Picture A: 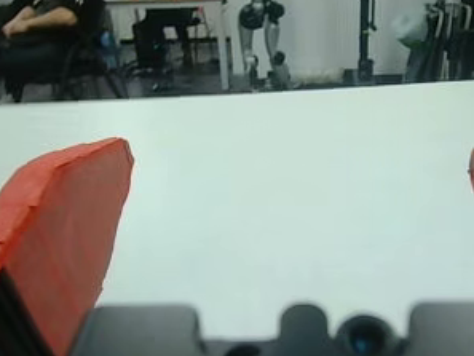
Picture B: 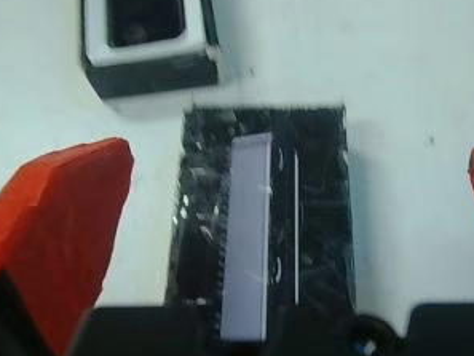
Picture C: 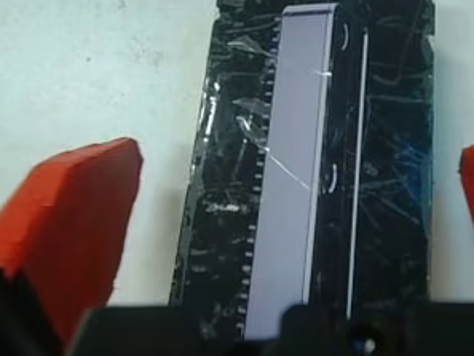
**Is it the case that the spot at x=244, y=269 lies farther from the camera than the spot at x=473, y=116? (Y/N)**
N.

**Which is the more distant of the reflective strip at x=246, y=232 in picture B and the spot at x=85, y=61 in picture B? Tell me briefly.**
The spot at x=85, y=61 in picture B is further away.

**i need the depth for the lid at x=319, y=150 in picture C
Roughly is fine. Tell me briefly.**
About 11 cm.

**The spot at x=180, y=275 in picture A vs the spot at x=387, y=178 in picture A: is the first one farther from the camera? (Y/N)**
N.

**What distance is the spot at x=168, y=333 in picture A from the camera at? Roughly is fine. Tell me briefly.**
Close to 6 cm.

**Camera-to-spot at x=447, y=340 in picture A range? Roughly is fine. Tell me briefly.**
Close to 5 cm.

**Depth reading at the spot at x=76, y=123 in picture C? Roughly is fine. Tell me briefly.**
I'd say 15 cm.

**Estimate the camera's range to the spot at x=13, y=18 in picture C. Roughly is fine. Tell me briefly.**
I'd estimate 16 cm.

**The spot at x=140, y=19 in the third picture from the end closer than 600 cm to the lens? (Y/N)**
Y.

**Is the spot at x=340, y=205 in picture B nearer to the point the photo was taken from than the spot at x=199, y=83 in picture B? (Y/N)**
Y.

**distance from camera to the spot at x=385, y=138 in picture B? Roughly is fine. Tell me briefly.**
Looks like 18 cm.

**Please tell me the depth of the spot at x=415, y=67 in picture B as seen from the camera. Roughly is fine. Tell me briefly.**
Around 19 cm.

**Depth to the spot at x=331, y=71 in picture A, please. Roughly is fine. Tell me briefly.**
282 cm from the camera.

